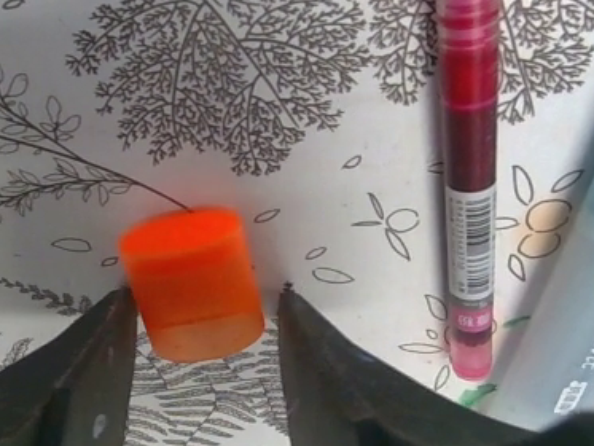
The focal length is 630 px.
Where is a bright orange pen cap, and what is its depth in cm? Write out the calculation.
Position in the image: (185, 258)
Opposite edges: (135, 300), (252, 271)
Apparent size = √((252 − 135)² + (300 − 271)²) = 121 px
True size ≈ 2.6 cm
Distance = focal length × true size / apparent size = 630 × 2.6 / 121 = 13.5 cm
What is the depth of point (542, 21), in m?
0.109
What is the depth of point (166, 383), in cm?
16.8
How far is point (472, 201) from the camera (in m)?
0.120
